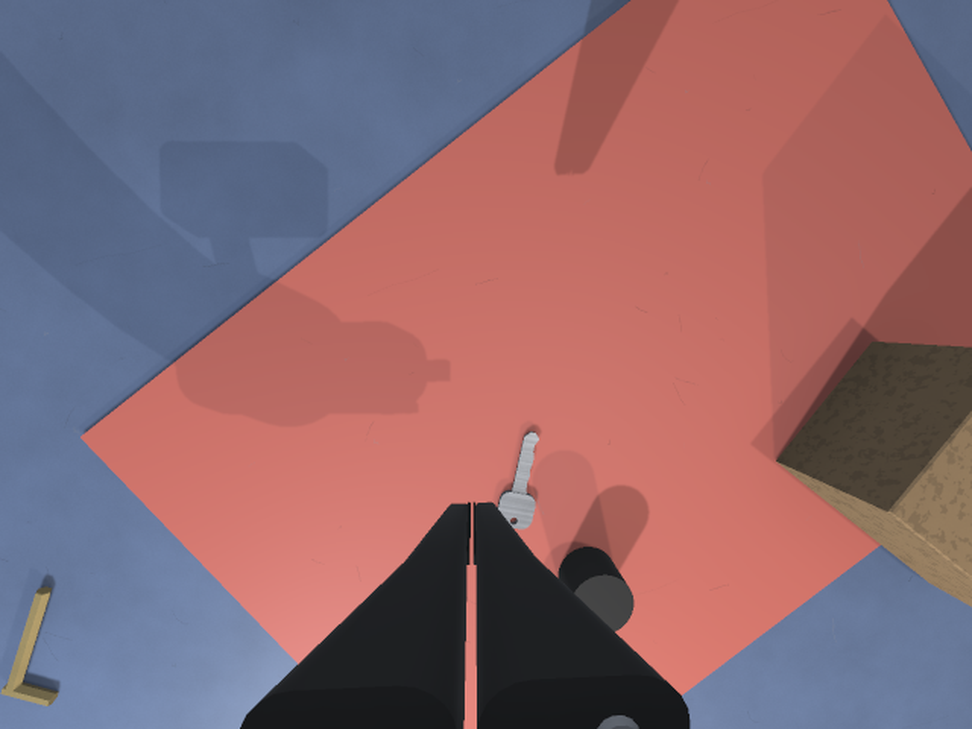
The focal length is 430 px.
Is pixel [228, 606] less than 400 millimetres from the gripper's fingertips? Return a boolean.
True
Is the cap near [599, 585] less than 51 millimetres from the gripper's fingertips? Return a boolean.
False
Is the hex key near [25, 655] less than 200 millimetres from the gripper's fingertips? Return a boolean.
False
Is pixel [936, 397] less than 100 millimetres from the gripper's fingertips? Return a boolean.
False
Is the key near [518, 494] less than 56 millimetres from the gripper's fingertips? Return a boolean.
False
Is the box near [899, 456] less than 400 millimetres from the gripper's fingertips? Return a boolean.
True
